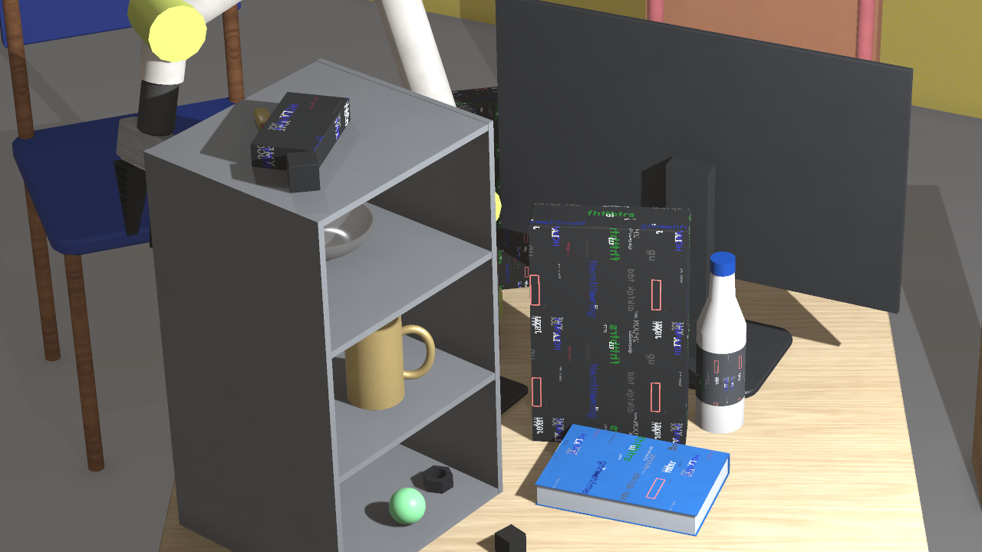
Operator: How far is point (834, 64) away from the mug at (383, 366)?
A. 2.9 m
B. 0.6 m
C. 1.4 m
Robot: B
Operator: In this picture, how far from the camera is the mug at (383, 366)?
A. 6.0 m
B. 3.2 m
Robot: B
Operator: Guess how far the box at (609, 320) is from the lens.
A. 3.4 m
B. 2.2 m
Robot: A
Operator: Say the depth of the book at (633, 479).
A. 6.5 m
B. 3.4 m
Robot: B
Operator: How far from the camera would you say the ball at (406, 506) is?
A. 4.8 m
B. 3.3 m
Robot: B
